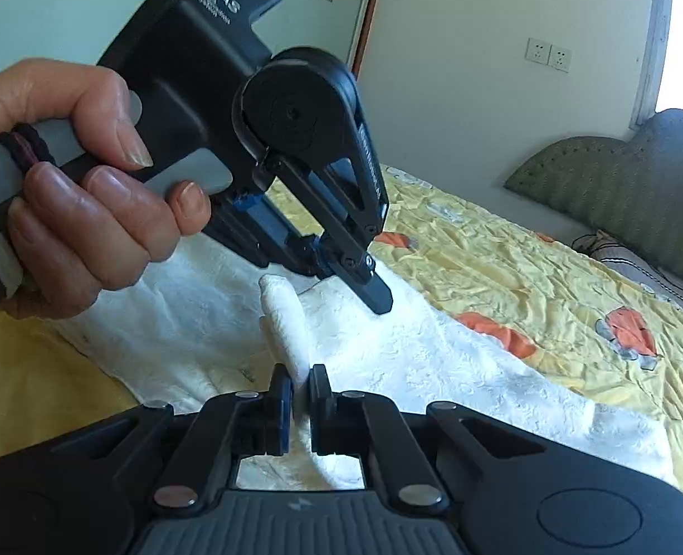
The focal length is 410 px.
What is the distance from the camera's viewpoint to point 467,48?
4.420 ft

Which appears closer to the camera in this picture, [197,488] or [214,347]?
[197,488]

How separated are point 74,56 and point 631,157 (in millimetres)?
1645

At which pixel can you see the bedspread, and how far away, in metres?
(555, 282), 0.511 metres

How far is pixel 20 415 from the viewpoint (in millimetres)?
136

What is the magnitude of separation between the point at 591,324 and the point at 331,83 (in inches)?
16.68

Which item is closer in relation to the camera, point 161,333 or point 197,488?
point 197,488

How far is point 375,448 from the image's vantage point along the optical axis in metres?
0.071

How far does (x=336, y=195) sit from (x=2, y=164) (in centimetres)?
12.5

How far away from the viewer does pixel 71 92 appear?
0.094m

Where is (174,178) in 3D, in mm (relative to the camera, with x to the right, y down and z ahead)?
(-58, -35, 136)

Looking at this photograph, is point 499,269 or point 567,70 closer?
point 499,269

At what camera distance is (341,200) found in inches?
6.71

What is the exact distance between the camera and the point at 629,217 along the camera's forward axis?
3.845ft

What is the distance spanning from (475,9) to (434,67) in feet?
0.972

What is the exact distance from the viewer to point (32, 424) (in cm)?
13.5

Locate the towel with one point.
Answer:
(443, 366)

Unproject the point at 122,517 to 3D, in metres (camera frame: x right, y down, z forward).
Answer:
(-0.030, 0.034, 0.045)

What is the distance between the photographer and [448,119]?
1.471 metres
